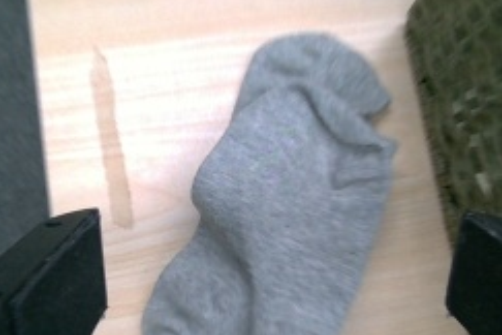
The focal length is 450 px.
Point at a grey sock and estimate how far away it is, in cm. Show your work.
Location: (255, 290)
Opposite edges: (192, 199), (364, 264)
Size in pixels = √((364 − 192)² + (264 − 199)²) = 184 px
True size ≈ 8.4 cm
Distance = focal length × true size / size in pixels = 450 × 8.4 / 184 = 20.5 cm
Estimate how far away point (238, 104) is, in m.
0.213
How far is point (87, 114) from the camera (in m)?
0.211
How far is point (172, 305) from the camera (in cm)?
19.8
